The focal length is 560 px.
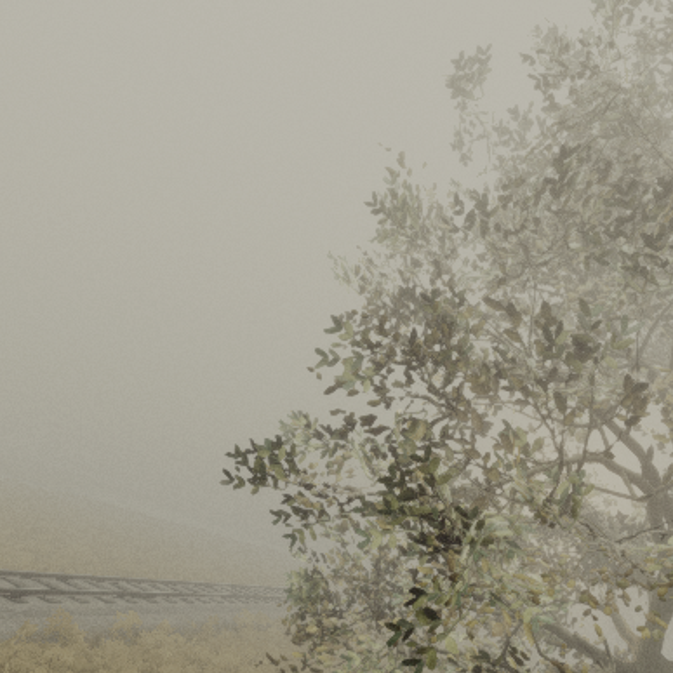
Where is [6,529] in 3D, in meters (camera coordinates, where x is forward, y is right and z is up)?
(23.57, -14.20, -8.47)

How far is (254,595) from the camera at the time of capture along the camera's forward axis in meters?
25.1

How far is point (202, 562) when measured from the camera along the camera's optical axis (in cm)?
3389

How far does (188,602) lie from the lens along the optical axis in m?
19.9

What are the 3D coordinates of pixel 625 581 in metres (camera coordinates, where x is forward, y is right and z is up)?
(5.06, 2.86, -2.43)

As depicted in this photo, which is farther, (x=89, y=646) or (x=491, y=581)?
(x=89, y=646)

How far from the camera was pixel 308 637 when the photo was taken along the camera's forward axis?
10.3m

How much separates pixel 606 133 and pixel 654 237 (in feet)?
12.9

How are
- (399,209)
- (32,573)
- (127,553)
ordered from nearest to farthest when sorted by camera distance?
(399,209), (32,573), (127,553)

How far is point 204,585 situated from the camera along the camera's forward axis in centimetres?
2406

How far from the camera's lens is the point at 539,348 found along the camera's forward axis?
6829 millimetres

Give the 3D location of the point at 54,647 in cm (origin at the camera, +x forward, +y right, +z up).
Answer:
(1168, -625, -696)

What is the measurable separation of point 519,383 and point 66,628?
12289mm

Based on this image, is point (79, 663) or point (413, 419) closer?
point (413, 419)

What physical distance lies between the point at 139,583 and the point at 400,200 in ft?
60.7

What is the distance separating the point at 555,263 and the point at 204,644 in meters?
15.5

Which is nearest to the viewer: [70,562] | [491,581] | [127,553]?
[491,581]

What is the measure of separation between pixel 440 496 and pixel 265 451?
223cm

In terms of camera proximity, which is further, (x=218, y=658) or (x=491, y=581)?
(x=218, y=658)

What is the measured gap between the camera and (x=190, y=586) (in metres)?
23.2

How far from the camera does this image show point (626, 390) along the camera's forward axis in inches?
257
